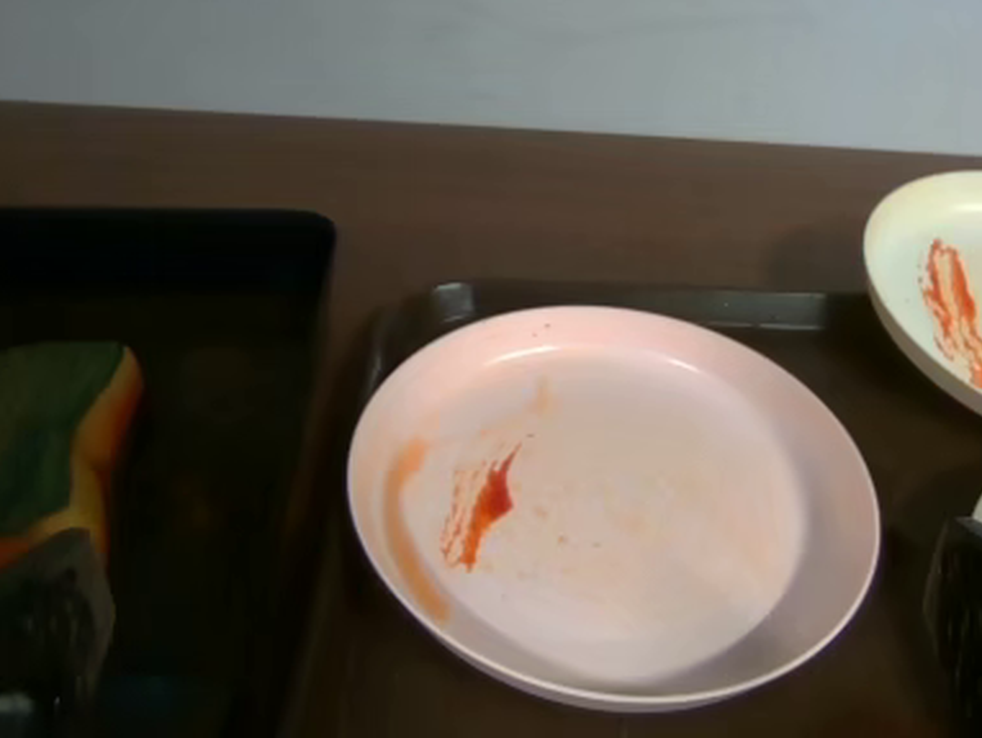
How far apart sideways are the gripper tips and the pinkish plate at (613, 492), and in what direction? About 33 millimeters to the right.
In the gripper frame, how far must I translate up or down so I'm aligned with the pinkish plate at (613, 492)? You'd move 138 millimeters down.
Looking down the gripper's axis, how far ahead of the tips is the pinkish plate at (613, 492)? The pinkish plate at (613, 492) is 175 millimeters ahead.
